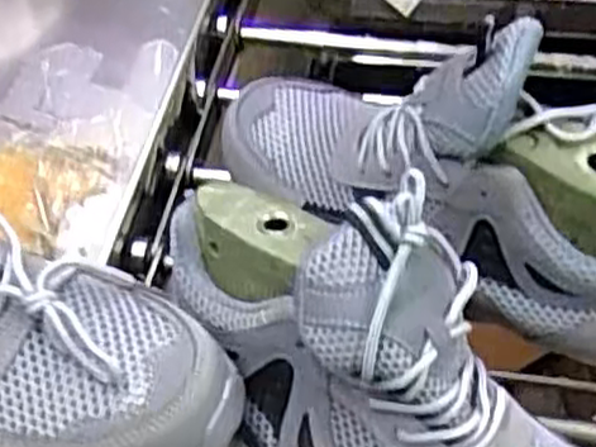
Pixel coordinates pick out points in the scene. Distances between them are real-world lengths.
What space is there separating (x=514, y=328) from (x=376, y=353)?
14.4 cm

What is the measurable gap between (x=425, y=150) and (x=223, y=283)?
119 mm

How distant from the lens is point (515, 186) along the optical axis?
42.3cm

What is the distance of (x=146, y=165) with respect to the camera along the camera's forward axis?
21.57 inches

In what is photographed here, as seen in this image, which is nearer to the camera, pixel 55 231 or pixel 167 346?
pixel 167 346

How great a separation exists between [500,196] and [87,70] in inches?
11.14

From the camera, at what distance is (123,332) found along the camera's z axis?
1.208 feet

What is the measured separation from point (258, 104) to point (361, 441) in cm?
21.8

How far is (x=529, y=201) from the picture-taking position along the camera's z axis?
1.382ft

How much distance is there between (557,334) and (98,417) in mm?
234

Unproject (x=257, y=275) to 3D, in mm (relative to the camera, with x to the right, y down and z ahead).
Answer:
(-18, 23, 400)

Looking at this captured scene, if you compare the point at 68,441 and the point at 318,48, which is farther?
the point at 318,48

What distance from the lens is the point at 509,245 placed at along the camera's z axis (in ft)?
1.426

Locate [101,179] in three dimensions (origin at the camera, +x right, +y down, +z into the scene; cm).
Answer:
(-11.5, -2.6, 53.3)

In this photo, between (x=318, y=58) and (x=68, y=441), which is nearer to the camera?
(x=68, y=441)

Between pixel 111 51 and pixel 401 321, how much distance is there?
35.7cm

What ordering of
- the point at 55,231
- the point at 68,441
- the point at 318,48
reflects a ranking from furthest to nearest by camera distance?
the point at 318,48 > the point at 55,231 > the point at 68,441

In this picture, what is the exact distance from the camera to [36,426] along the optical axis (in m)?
0.353

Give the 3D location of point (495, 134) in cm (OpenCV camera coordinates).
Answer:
(8.7, -3.9, 40.8)

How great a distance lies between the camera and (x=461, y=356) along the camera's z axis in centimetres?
37.1

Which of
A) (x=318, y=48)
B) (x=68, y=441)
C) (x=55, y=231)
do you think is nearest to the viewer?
(x=68, y=441)

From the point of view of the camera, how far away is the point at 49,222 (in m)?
0.505

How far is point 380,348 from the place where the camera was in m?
0.353
